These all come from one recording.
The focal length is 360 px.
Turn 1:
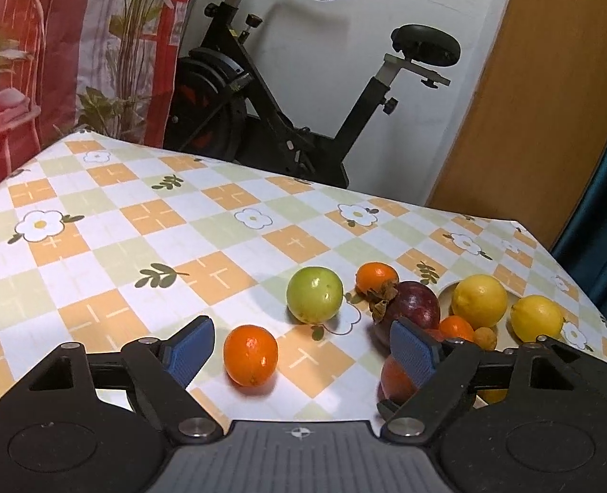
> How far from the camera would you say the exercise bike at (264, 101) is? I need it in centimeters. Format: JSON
{"result_cm": 108.3}
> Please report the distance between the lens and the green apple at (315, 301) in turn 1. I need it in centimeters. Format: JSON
{"result_cm": 27.3}
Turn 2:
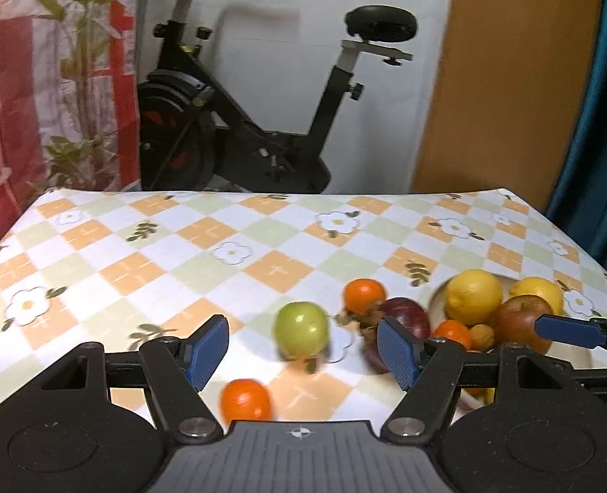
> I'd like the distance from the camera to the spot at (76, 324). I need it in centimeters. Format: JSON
{"result_cm": 27.9}
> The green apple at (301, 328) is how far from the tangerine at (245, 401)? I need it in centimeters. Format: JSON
{"result_cm": 7.6}
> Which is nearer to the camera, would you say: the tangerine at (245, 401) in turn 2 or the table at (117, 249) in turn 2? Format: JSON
{"result": "tangerine"}
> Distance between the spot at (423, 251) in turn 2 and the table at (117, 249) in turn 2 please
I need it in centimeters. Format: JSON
{"result_cm": 37.6}
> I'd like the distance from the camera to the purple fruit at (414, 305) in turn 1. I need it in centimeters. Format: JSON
{"result_cm": 26.5}
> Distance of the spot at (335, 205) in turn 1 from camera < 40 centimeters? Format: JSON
{"result": false}
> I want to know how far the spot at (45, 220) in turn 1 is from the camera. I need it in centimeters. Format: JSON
{"result_cm": 29.4}
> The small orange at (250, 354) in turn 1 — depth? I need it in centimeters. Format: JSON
{"result_cm": 21.7}
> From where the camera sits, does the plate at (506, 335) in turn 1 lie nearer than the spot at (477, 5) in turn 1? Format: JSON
{"result": true}
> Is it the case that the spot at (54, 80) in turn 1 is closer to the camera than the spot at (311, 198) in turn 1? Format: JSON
{"result": false}
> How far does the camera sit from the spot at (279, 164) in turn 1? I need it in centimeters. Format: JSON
{"result_cm": 116.6}
